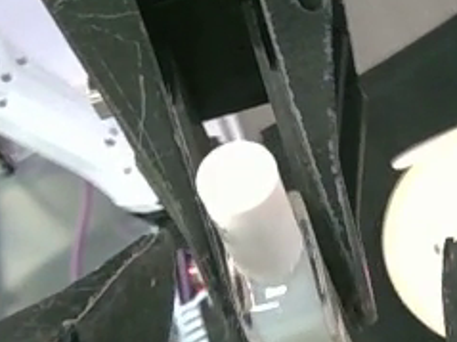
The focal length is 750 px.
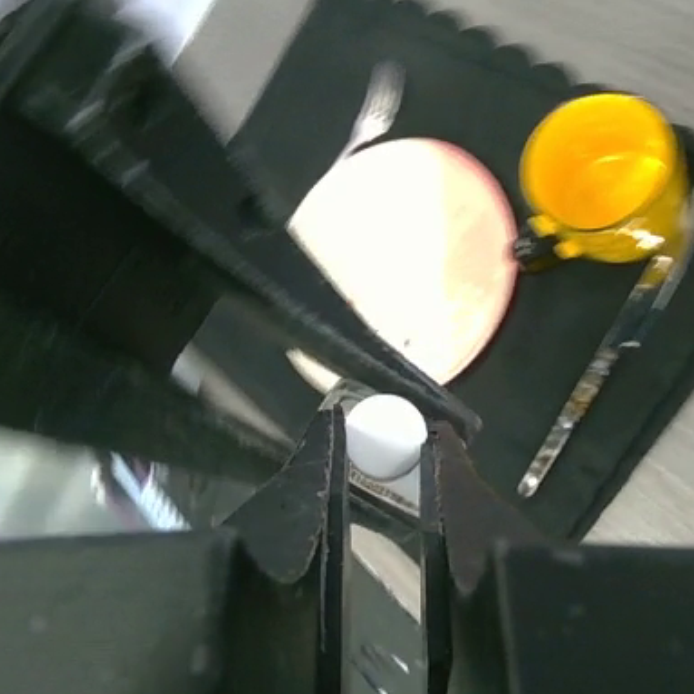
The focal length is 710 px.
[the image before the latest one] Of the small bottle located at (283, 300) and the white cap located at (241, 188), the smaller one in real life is the white cap.
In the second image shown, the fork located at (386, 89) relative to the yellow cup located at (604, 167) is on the left.
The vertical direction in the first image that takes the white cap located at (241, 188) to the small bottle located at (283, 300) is down.
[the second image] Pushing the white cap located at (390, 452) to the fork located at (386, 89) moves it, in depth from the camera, farther
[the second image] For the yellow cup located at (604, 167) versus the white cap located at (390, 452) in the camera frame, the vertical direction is up.
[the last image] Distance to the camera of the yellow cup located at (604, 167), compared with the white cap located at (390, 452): farther.
